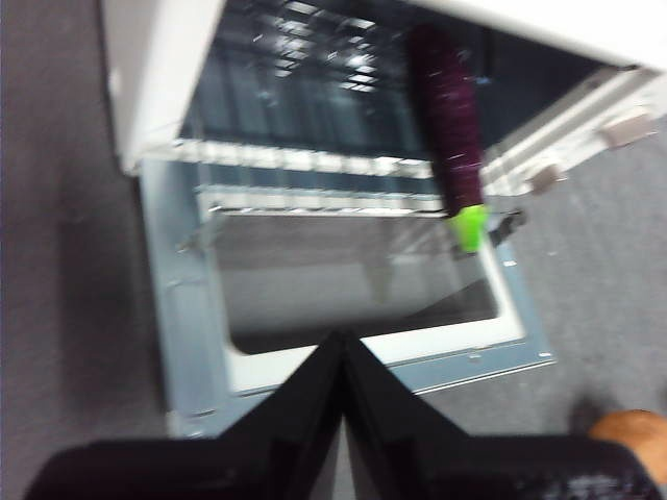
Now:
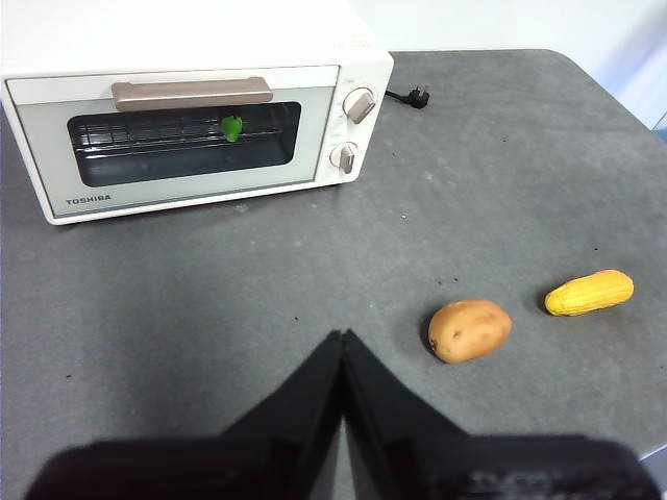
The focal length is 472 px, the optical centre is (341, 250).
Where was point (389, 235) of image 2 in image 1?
[537, 280]
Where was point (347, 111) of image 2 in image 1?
[606, 128]
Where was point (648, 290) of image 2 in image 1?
out of view
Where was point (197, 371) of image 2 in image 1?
hidden
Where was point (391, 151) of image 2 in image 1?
hidden
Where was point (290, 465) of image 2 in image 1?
on the gripper
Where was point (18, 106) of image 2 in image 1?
out of view
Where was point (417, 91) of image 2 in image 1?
hidden
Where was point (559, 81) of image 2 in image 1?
out of view
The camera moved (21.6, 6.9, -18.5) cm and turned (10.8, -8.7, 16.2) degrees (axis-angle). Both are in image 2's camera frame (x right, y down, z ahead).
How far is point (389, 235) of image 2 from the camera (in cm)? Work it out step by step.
In image 1: (537, 280)
Lens distortion: small
With the camera's turn undone = (537, 280) rotated by (-10.8, 8.7, -16.2) degrees = (646, 303)
Disparity in x = 646 - 389 = 257 px
Pixels from centre = 646 - 341 = 305 px
Depth = (focal length * move right - pixels from centre * move ahead) / disparity = (472 * 21.6 - 305 * (-18.5)) / 257 = (10195.2 - (-5642.5)) / 257 = 15837.7 / 257 = 61.6 cm
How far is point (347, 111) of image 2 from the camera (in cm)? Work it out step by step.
In image 1: (606, 128)
Lens distortion: small
With the camera's turn undone = (606, 128) rotated by (-10.8, 8.7, -16.2) degrees = (657, 130)
Disparity in x = 657 - 347 = 310 px
Pixels from centre = 657 - 341 = 316 px
Depth = (focal length * move right - pixels from centre * move ahead) / disparity = (472 * 21.6 - 316 * (-18.5)) / 310 = (10195.2 - (-5846)) / 310 = 16041.2 / 310 = 51.7 cm
